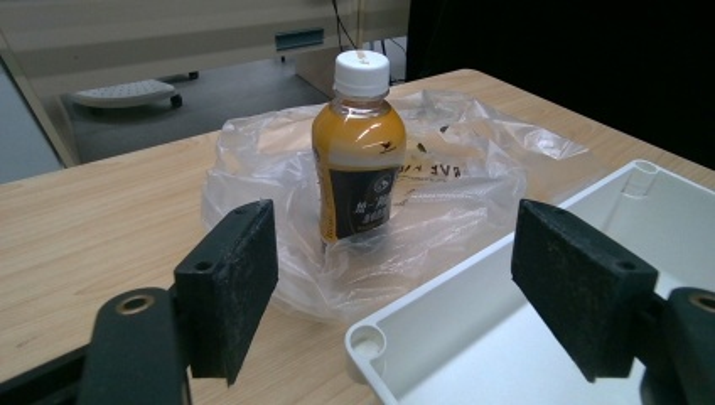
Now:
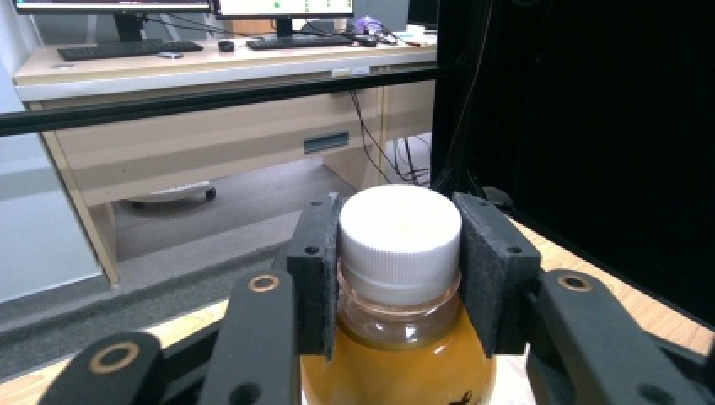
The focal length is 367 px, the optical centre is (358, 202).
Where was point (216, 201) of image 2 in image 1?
[183, 108]
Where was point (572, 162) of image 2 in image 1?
[550, 61]
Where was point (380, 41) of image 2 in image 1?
out of view
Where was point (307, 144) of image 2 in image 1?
[280, 40]
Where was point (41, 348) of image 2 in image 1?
hidden
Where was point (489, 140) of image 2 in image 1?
[469, 41]
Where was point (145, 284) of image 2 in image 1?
hidden
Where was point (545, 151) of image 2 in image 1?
[524, 50]
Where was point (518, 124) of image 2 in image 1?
[499, 23]
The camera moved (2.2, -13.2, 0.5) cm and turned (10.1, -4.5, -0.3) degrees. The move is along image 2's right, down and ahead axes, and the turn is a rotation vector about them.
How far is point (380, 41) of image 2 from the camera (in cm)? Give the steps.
Same point in image 1: out of view, so can't triangulate
Estimated depth ≈ 168.3 cm
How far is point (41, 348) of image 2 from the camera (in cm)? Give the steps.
Same point in image 1: hidden, so can't triangulate
Estimated depth ≈ 110.6 cm
